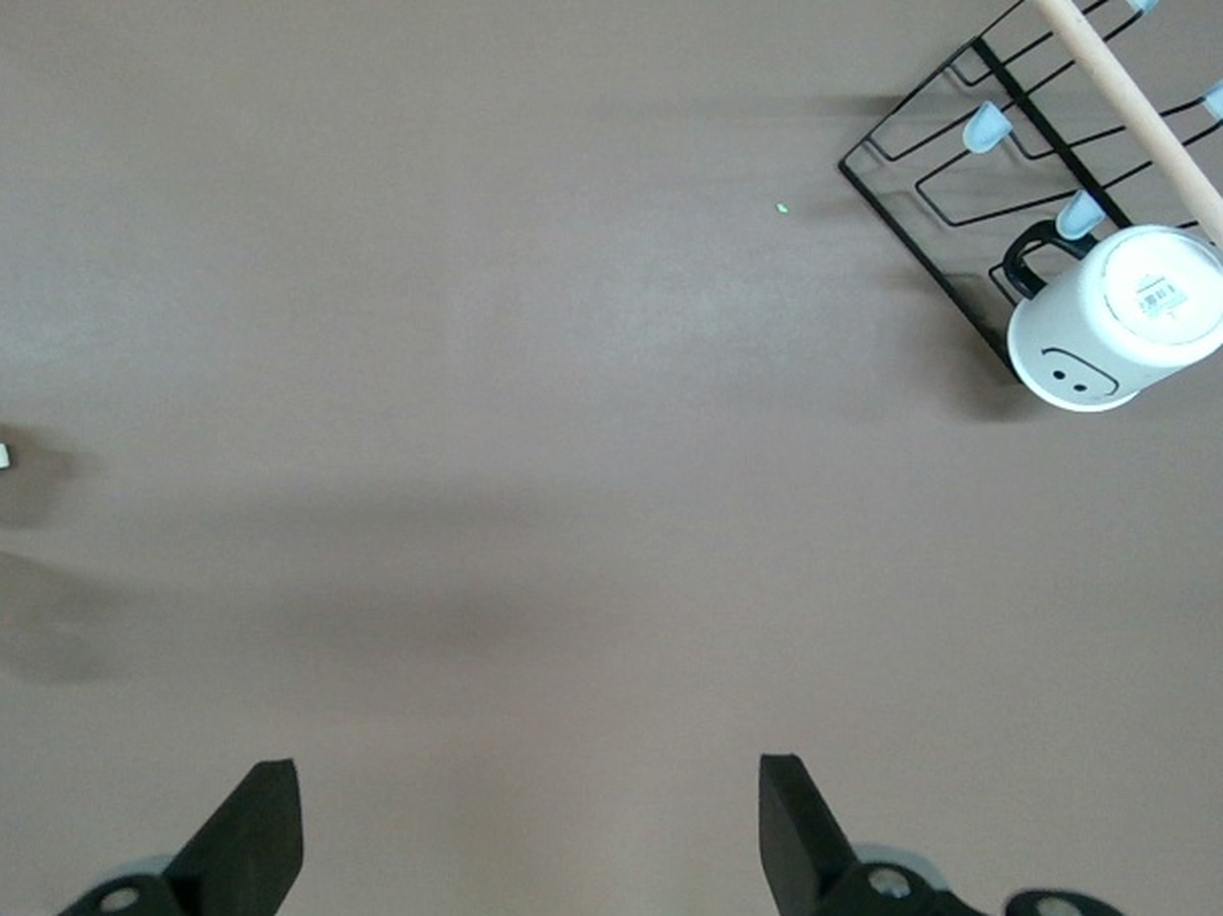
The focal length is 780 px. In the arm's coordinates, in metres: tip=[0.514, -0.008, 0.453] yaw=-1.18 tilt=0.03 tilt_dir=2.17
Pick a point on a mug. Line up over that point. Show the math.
Mug: pixel (1113, 317)
Spot straight below the gripper: (578, 492)
Offset right in the image ≈ 0.306 m
Offset up in the image ≈ 0.116 m
Image right, in the arm's axes = (cos(yaw), sin(yaw)) = (cos(-1.18), sin(-1.18)) = (0.381, -0.925)
Image up, in the arm's axes = (-sin(yaw), cos(yaw)) = (0.925, 0.381)
Move = offset right × image right + offset up × image up = 0.306 × (0.381, -0.925) + 0.116 × (0.925, 0.381) = (0.224, -0.239) m
Target = tip + move = (0.514, -0.008) + (0.224, -0.239) = (0.738, -0.247) m
Length of the move = √(0.224² + (-0.239)²) = 0.328 m
Lined up before the move (within 0.02 m)? 0.328 ≥ 0.02, so no
